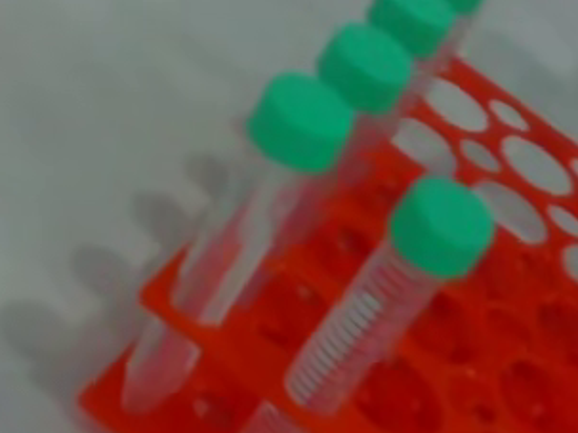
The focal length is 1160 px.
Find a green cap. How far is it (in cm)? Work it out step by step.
Location: (441, 227)
Edge pixels: (401, 201), (481, 254)
Apparent span = √((481 - 401)² + (254 - 201)²) = 96 px
True span ≈ 2.0 cm
Depth = focal length × true span / apparent span = 1160 × 2.0 / 96 = 24.2 cm
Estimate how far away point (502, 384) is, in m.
0.329
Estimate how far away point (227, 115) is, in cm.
44.3
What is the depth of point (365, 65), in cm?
27.1
